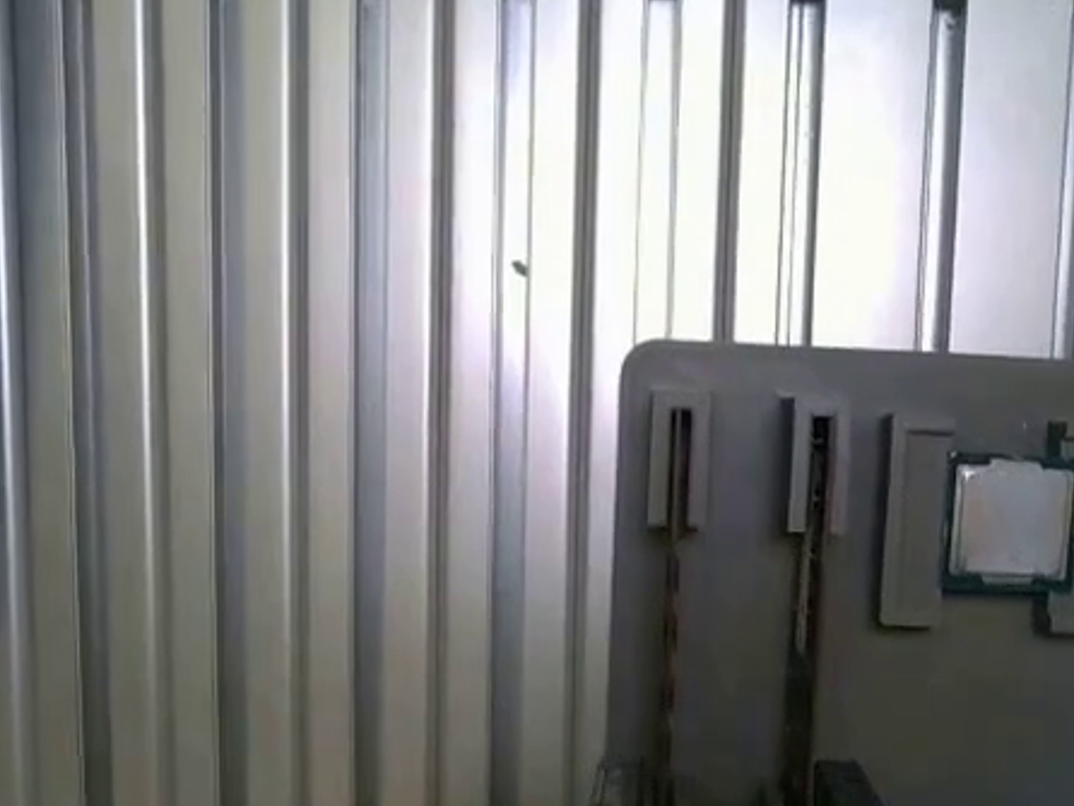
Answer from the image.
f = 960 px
### What gripper opening do I need for the square silver processor chip near (1010, 525)? Round it.
3 cm

### Estimate the distance from the camera to the square silver processor chip near (1010, 525).
a) 51 cm b) 25 cm c) 103 cm
b) 25 cm

